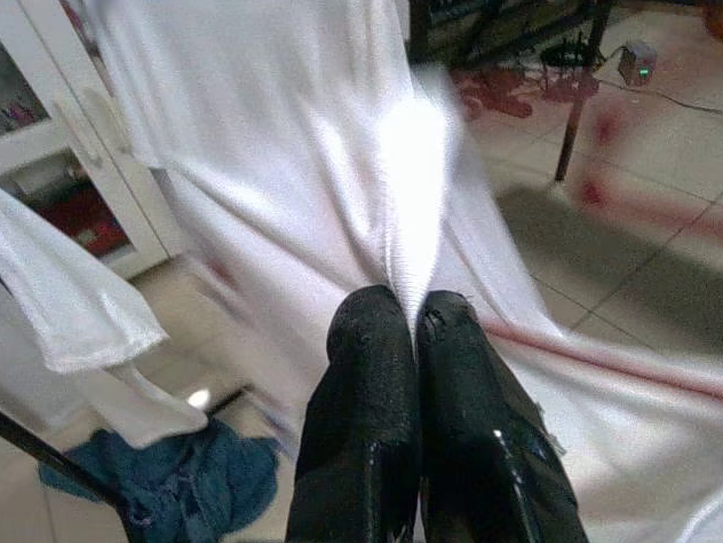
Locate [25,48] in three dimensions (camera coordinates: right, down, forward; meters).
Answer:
(-0.631, -0.419, 0.877)

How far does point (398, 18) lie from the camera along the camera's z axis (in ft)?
1.729

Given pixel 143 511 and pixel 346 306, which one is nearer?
pixel 346 306

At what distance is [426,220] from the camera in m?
0.094

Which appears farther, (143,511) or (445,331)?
(143,511)

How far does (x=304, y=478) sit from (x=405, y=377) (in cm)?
1.9

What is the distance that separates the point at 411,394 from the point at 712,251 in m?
1.267

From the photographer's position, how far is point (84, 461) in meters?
0.904

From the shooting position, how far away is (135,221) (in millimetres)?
1166

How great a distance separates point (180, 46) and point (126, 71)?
0.078m

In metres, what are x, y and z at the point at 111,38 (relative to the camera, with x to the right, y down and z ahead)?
(-0.306, -0.285, 0.568)

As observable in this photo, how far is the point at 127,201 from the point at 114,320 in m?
0.751

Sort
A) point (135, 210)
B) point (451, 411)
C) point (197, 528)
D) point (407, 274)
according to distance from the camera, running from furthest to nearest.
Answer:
point (135, 210), point (197, 528), point (407, 274), point (451, 411)

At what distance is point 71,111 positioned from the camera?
96.2 centimetres

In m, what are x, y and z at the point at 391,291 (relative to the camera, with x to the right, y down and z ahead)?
(0.005, 0.004, 0.085)

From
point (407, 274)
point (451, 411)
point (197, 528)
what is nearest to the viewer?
point (451, 411)

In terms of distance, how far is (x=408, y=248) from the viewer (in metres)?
0.090

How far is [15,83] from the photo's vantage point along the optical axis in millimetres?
928

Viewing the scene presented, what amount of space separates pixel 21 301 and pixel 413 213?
1.593 feet

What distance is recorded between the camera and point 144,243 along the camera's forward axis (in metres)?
1.209

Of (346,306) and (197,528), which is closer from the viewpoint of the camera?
(346,306)

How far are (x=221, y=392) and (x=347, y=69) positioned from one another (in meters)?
0.745

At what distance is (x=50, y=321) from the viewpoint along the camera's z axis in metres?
0.457
